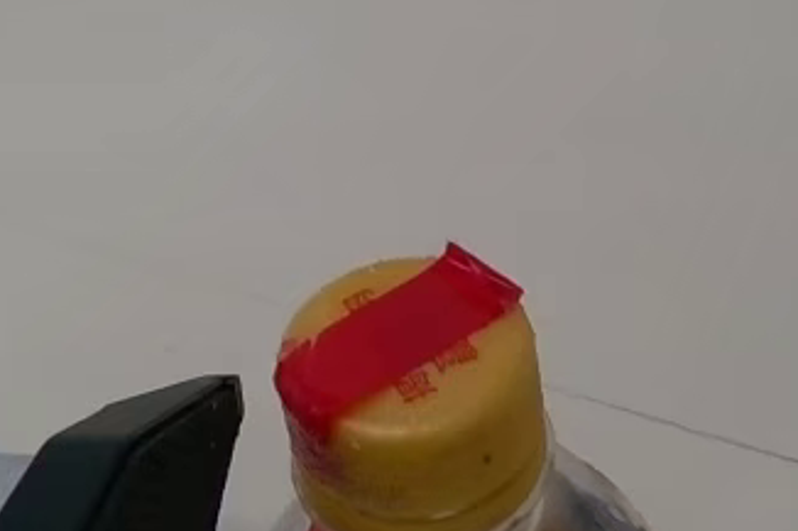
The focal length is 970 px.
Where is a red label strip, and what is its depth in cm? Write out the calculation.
Location: (458, 294)
Endpoints: (288, 408), (491, 267)
Span in pixels = √((491 − 288)² + (408 − 267)²) = 247 px
Actual span ≈ 2.6 cm
Distance = focal length × actual span ÷ span in pixels = 970 × 2.6 ÷ 247 = 10.2 cm
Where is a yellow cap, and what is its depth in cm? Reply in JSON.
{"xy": [436, 458], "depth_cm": 9.1}
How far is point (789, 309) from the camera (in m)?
0.332
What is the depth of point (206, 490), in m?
0.087
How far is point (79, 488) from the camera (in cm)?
7.1
